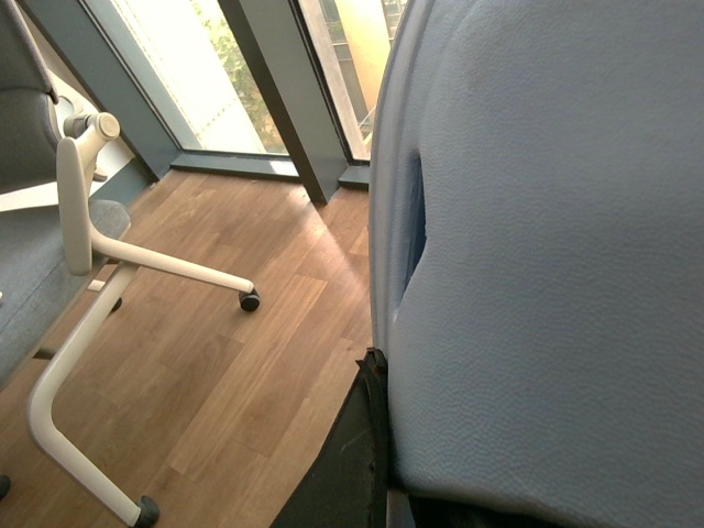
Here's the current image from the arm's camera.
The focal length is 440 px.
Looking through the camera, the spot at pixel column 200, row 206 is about 141.8 cm away.
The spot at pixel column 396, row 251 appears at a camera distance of 8.8 cm.
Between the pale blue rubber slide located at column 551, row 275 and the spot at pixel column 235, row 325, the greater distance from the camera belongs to the spot at pixel column 235, row 325.
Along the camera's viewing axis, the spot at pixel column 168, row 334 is 104.2 cm out.
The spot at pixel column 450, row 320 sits 6.8 cm from the camera.
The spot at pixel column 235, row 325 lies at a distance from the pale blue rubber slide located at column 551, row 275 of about 98.4 cm.
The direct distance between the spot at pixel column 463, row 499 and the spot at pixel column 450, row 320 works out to 2.6 cm.
